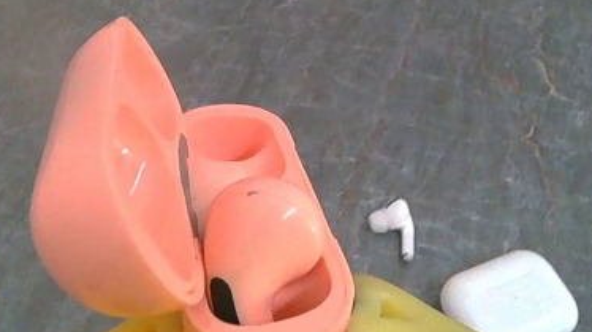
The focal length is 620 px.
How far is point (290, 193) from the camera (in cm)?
7.7
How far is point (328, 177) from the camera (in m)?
0.359
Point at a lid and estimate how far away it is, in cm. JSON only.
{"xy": [114, 241], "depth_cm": 6.1}
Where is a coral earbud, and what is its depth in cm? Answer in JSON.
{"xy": [263, 228], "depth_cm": 7.4}
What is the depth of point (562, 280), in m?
0.317
